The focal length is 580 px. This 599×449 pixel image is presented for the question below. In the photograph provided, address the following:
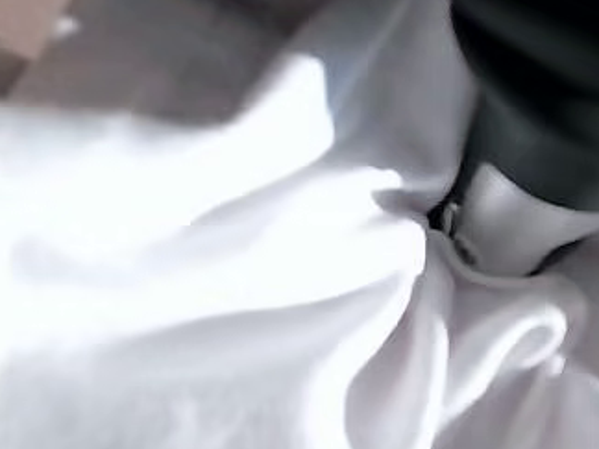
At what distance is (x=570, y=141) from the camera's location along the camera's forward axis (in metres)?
0.069

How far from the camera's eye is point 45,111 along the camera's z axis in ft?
0.236

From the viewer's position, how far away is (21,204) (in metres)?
0.070

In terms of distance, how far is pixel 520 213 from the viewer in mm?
85

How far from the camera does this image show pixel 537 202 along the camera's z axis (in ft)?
0.267

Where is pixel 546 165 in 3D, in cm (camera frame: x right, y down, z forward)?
(3.0, -0.7, 7.3)

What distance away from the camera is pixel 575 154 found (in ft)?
0.229

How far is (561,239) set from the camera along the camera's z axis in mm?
90

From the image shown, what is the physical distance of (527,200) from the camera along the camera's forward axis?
82 mm

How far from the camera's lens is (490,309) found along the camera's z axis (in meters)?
0.093
